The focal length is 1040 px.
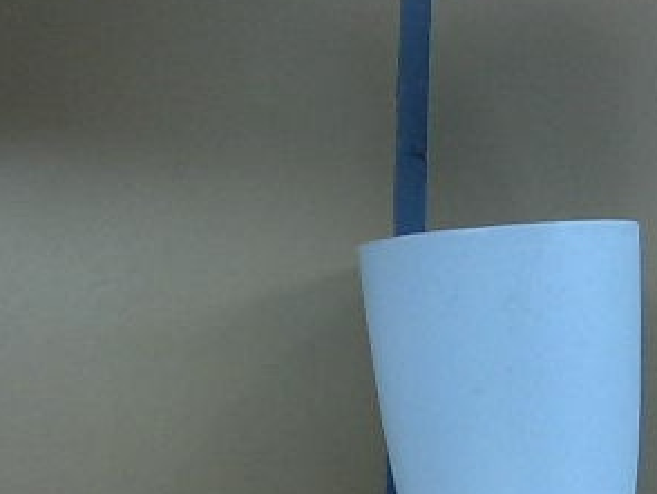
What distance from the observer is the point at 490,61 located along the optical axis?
1.121 ft

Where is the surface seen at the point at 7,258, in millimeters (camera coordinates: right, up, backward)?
(-97, -4, -323)

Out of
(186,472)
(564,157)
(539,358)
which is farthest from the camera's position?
(564,157)

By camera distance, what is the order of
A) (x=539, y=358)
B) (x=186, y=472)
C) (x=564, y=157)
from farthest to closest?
1. (x=564, y=157)
2. (x=186, y=472)
3. (x=539, y=358)

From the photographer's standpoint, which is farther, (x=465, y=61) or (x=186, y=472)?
(x=465, y=61)

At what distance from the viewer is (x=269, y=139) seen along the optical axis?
0.334 meters

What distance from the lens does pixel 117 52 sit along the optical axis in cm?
33.5

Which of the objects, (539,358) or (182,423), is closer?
(539,358)

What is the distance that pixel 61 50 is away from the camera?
334mm

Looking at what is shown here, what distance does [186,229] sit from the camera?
0.328 m

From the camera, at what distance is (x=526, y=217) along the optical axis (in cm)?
33.5

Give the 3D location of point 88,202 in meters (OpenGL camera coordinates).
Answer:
(-0.073, 0.013, -0.327)

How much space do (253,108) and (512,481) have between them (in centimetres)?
14.6

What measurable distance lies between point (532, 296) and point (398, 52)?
4.60 inches

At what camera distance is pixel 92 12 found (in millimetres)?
336

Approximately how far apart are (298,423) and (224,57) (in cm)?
11.7

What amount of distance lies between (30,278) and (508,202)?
0.151 meters

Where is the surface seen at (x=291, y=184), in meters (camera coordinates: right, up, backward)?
(-0.011, 0.019, -0.332)

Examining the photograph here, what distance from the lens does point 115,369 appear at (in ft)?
1.048

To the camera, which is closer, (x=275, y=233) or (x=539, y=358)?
(x=539, y=358)

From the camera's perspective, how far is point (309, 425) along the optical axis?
32.0 centimetres

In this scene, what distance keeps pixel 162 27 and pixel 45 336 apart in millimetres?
102

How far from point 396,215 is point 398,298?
0.232 feet
